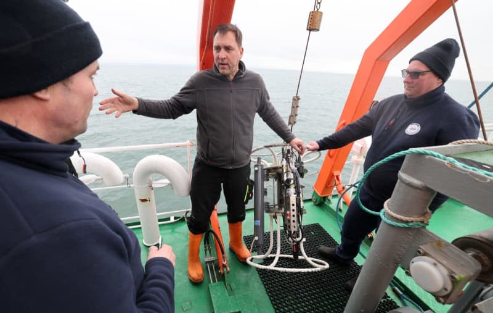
Which is further off, the gray fleece jacket at pixel (221, 114) or the orange rubber boot at pixel (195, 258)? Answer: The orange rubber boot
What's nearer the camera in this picture, the black trousers at pixel (212, 194) or the rope coil on post at pixel (406, 218)? Answer: The rope coil on post
Which is closer to the camera if you compare the surface at (11, 218) and the man in black beanie at pixel (400, 135)? Answer: The surface at (11, 218)
So how far is the black trousers at pixel (212, 194) from the rope coil on post at pixel (406, 218), in m? A rough figure will do. Answer: 1.4 m
Camera-to-surface at (431, 250) range, in m? A rough figure will do. Answer: 0.9 m
How far does the man in black beanie at pixel (400, 135) sit from the orange rubber boot at pixel (195, 258), in m? A rough figure will do. Answer: 1.7 m
Could you estimate how far the surface at (429, 88) is from the camera, in m? A rough figure will do. Answer: 1.7 m
